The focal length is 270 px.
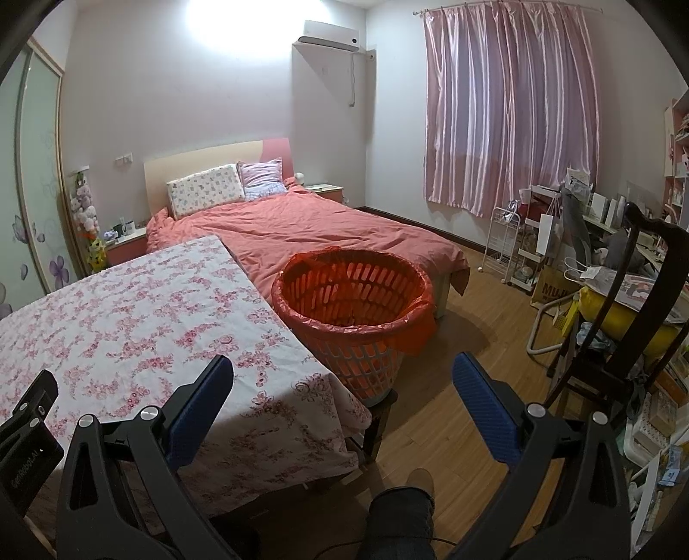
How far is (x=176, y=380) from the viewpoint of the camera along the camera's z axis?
244 millimetres

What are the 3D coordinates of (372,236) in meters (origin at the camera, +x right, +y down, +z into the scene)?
(0.142, -0.228, 1.354)

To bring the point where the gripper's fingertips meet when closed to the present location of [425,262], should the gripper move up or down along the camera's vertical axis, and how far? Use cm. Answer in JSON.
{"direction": "up", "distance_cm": 12.1}

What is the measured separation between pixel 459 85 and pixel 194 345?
2751 millimetres

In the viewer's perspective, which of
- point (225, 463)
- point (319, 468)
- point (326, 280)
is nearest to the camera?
point (225, 463)

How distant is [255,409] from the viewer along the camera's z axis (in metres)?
0.227

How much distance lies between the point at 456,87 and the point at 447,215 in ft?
4.431

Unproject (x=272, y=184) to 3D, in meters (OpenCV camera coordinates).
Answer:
(-0.676, -0.904, 2.319)

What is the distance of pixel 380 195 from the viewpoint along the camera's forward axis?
10.635 ft

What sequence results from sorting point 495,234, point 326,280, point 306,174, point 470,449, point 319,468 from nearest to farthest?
point 319,468 → point 326,280 → point 470,449 → point 495,234 → point 306,174

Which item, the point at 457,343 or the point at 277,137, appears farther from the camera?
the point at 277,137

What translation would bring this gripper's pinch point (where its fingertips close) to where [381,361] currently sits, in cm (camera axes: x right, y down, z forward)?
(5.6, 8.8, 26.9)

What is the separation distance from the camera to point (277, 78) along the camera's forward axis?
209.8cm

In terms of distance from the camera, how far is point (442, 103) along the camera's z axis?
2.061 meters

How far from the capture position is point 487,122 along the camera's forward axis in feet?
5.835

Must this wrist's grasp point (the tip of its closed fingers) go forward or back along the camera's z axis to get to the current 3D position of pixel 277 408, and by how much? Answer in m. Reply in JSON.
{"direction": "forward", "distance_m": 0.110}

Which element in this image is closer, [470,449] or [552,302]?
[470,449]

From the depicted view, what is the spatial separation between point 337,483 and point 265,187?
2310 millimetres

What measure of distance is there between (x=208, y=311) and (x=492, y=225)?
245.6 centimetres

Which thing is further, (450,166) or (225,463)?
(450,166)

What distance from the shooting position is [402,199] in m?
2.992

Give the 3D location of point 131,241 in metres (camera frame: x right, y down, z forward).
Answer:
(-1.701, -0.320, 1.610)

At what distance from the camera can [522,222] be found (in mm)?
1615

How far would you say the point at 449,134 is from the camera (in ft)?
7.095

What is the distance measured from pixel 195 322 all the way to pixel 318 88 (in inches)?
119.49

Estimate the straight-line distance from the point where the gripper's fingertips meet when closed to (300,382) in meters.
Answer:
0.153

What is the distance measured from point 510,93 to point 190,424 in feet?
8.511
